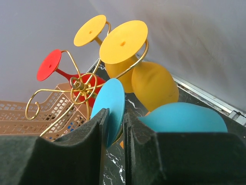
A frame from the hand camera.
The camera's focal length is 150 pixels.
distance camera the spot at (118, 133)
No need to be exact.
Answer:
About 5in
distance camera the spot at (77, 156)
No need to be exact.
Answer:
About 2in
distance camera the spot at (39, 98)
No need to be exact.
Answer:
About 30in
